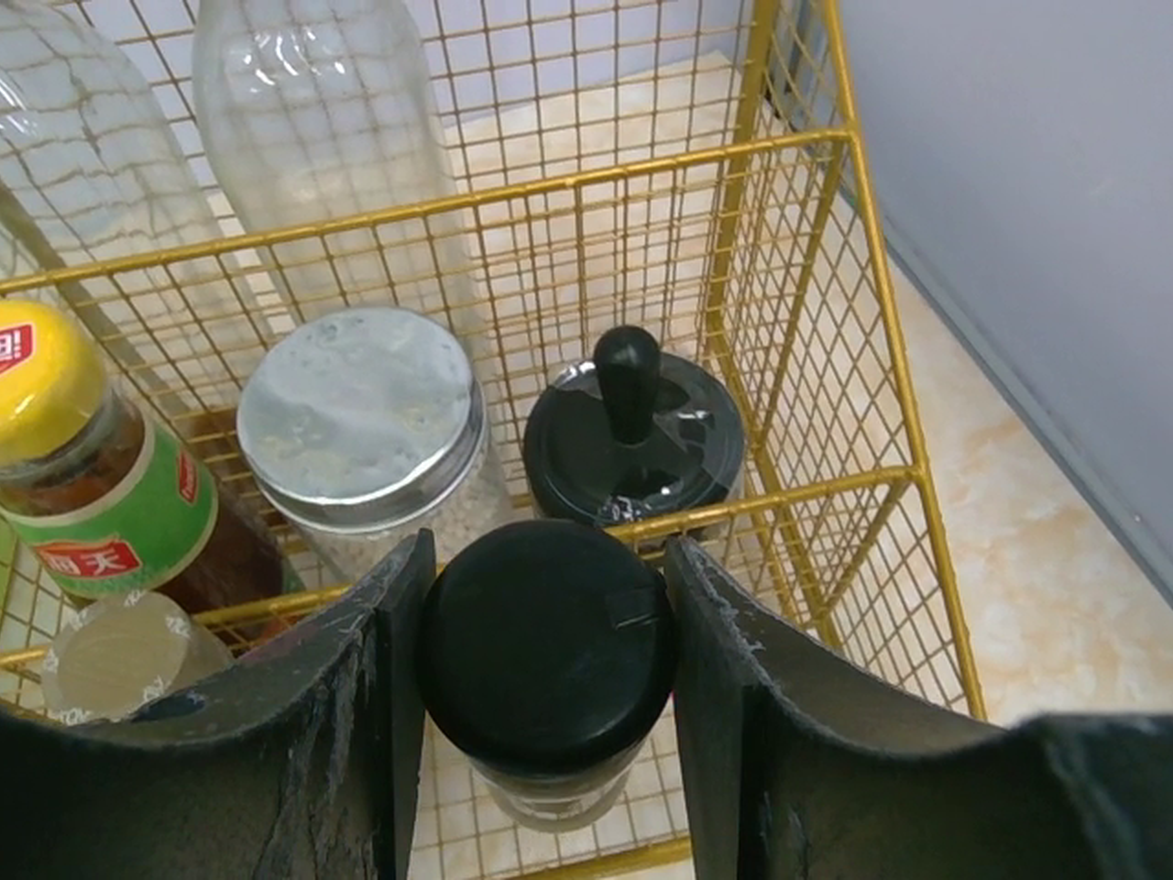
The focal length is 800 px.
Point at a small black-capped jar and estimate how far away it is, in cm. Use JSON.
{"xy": [545, 631], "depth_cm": 11.9}
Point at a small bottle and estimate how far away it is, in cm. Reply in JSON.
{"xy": [6, 398], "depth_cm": 14.0}
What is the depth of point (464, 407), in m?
0.185
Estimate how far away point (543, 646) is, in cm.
11.8
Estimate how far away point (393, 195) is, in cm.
20.1
